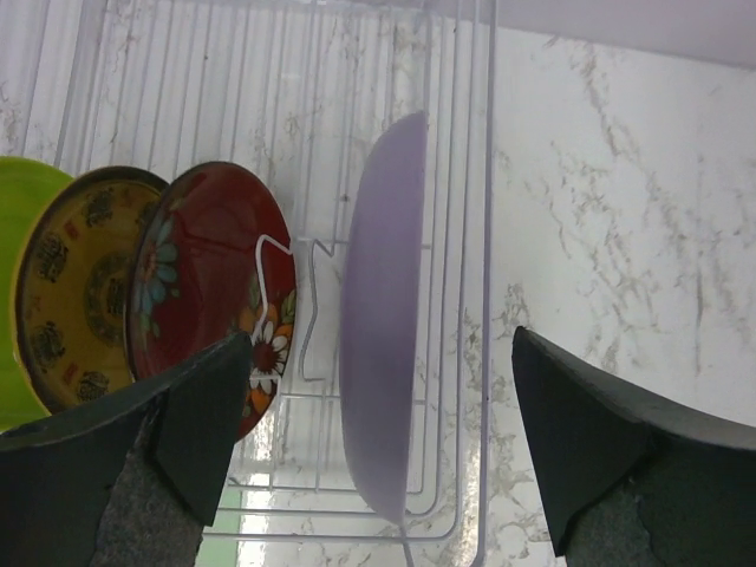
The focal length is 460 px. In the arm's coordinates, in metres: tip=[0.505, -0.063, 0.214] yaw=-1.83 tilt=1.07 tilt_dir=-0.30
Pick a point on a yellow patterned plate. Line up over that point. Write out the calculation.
Yellow patterned plate: pixel (75, 266)
Going straight down, the gripper lands at: (379, 342)
Offset right in the image ≈ -0.151 m
Offset up in the image ≈ 0.044 m
Image right, in the arm's axes = (cos(yaw), sin(yaw)) = (cos(-1.83), sin(-1.83)) = (-0.256, -0.967)
Image up, in the arm's axes = (-sin(yaw), cos(yaw)) = (0.967, -0.256)
Move = offset right * image right + offset up * image up = -0.151 * (-0.256, -0.967) + 0.044 * (0.967, -0.256) = (0.081, 0.135) m
Target = tip + move = (0.505, -0.063) + (0.081, 0.135) = (0.586, 0.072) m
Length of the move = sqrt(0.081^2 + 0.135^2) = 0.157 m
Lined up before the move (within 0.02 m)? 0.157 >= 0.02, so no
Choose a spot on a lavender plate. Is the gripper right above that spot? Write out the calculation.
Lavender plate: pixel (382, 271)
Going straight down, the gripper lands at: (379, 342)
Offset right in the image ≈ 0.000 m
Offset up in the image ≈ 0.023 m
Image right, in the arm's axes = (cos(yaw), sin(yaw)) = (cos(-1.83), sin(-1.83)) = (-0.256, -0.967)
Image up, in the arm's axes = (-sin(yaw), cos(yaw)) = (0.967, -0.256)
Move = offset right * image right + offset up * image up = 0.000 * (-0.256, -0.967) + 0.023 * (0.967, -0.256) = (0.022, -0.006) m
Target = tip + move = (0.505, -0.063) + (0.022, -0.006) = (0.527, -0.069) m
Length of the move = sqrt(0.022^2 + (-0.006)^2) = 0.023 m
Lined up (within 0.02 m)? 0.023 >= 0.02, so no
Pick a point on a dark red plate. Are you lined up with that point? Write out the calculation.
Dark red plate: pixel (195, 294)
Going straight down, the gripper lands at: (379, 342)
Offset right in the image ≈ -0.093 m
Offset up in the image ≈ 0.031 m
Image right, in the arm's axes = (cos(yaw), sin(yaw)) = (cos(-1.83), sin(-1.83)) = (-0.256, -0.967)
Image up, in the arm's axes = (-sin(yaw), cos(yaw)) = (0.967, -0.256)
Move = offset right * image right + offset up * image up = -0.093 * (-0.256, -0.967) + 0.031 * (0.967, -0.256) = (0.054, 0.082) m
Target = tip + move = (0.505, -0.063) + (0.054, 0.082) = (0.559, 0.019) m
Length of the move = sqrt(0.054^2 + 0.082^2) = 0.098 m
Lined up (within 0.02 m)? 0.098 >= 0.02, so no
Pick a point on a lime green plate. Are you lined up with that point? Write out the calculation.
Lime green plate: pixel (30, 183)
Going straight down, the gripper lands at: (379, 342)
Offset right in the image ≈ -0.177 m
Offset up in the image ≈ 0.087 m
Image right, in the arm's axes = (cos(yaw), sin(yaw)) = (cos(-1.83), sin(-1.83)) = (-0.256, -0.967)
Image up, in the arm's axes = (-sin(yaw), cos(yaw)) = (0.967, -0.256)
Move = offset right * image right + offset up * image up = -0.177 * (-0.256, -0.967) + 0.087 * (0.967, -0.256) = (0.129, 0.149) m
Target = tip + move = (0.505, -0.063) + (0.129, 0.149) = (0.634, 0.086) m
Length of the move = sqrt(0.129^2 + 0.149^2) = 0.197 m
Lined up (within 0.02 m)? 0.197 >= 0.02, so no
